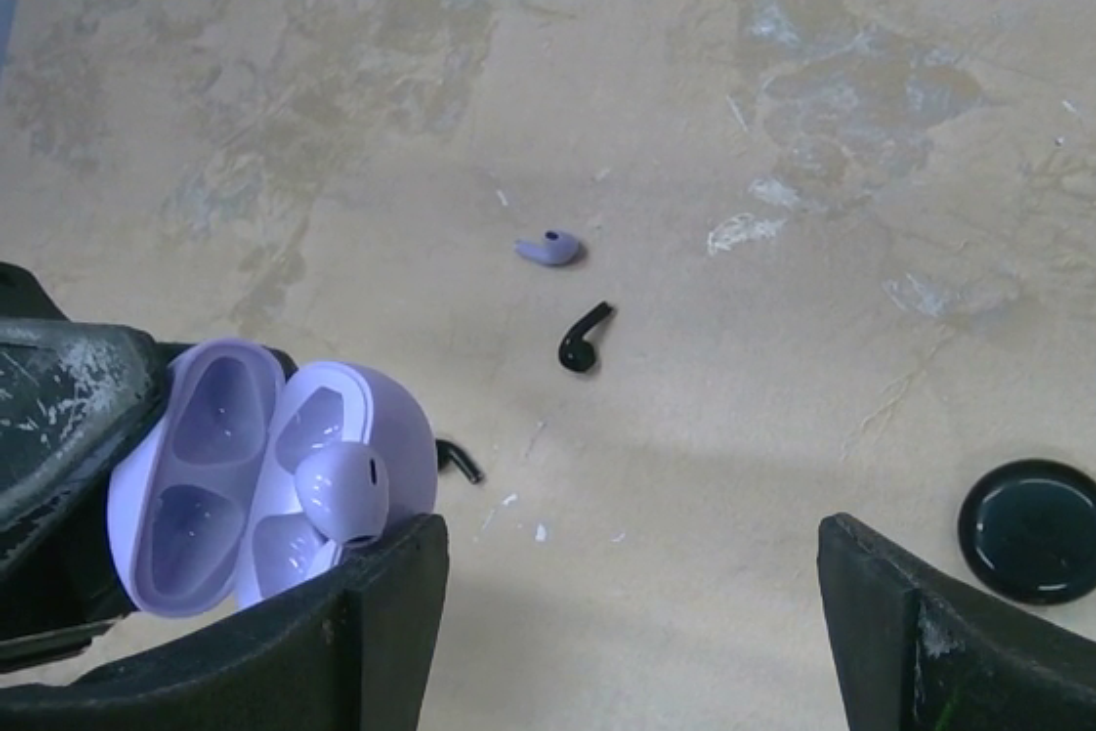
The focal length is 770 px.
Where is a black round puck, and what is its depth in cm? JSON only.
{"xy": [1040, 526], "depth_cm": 24.9}
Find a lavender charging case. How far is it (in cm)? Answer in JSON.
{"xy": [206, 516], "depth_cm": 13.1}
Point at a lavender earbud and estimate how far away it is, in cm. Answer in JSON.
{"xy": [557, 249], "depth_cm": 33.3}
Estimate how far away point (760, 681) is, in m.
0.298
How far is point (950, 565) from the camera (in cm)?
27.6
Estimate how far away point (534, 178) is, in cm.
35.2
